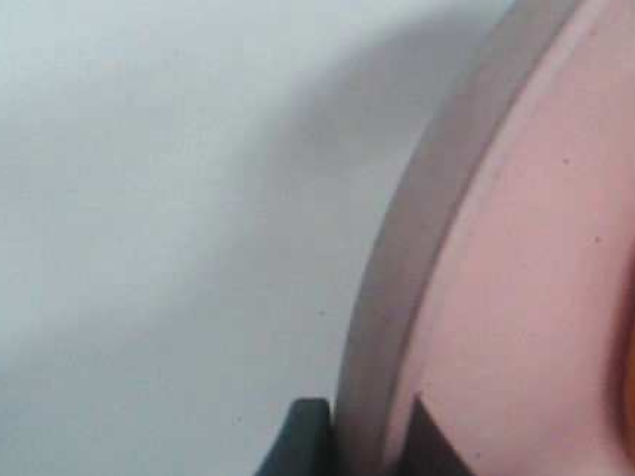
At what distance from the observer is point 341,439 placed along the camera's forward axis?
0.097m

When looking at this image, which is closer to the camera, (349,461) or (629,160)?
(349,461)

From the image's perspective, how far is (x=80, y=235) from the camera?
212 mm

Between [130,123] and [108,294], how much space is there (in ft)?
0.167

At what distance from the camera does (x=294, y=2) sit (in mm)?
226

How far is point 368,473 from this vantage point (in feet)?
0.290

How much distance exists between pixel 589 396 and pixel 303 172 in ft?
0.422

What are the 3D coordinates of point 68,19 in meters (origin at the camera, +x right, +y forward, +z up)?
(-0.065, 0.197, 0.057)

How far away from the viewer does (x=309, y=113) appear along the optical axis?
0.238 metres

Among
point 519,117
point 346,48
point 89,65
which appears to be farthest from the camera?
point 346,48

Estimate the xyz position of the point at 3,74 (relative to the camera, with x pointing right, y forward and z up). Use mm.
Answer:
(-80, 193, 41)

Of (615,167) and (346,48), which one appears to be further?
(346,48)

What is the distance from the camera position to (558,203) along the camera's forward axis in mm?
124

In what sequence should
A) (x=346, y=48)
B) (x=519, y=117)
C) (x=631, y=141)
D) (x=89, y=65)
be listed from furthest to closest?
(x=346, y=48)
(x=89, y=65)
(x=631, y=141)
(x=519, y=117)

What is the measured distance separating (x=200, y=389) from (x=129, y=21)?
0.382 ft

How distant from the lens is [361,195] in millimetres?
257

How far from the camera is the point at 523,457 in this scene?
0.133 meters

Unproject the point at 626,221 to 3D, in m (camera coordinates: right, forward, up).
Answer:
(0.057, 0.134, 0.003)

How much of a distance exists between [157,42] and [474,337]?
13.3cm

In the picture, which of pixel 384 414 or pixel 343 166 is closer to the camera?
pixel 384 414

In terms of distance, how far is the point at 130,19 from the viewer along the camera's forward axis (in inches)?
8.06
